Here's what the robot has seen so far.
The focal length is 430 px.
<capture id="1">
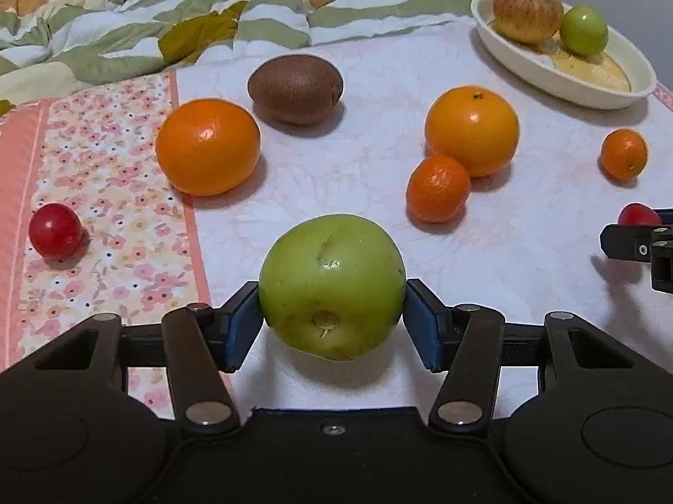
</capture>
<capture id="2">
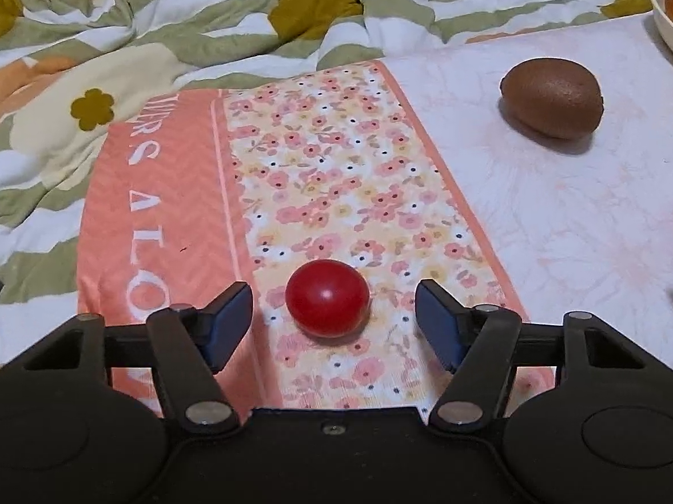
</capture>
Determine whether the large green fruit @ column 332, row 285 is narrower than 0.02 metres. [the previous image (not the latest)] no
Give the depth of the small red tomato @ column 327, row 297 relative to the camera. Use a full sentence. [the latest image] The scene depth at the small red tomato @ column 327, row 297 is 0.157 metres.
